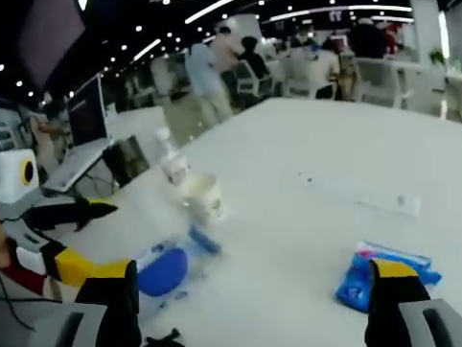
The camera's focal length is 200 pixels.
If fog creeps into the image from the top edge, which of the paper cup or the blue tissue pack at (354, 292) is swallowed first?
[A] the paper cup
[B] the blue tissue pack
[A]
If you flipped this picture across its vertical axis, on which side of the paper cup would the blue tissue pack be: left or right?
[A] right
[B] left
[B]
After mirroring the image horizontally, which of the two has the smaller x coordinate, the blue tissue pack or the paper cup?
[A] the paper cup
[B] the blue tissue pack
[B]
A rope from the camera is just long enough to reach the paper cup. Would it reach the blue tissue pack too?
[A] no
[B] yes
[B]
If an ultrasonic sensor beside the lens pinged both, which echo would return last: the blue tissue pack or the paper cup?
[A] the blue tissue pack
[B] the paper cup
[B]
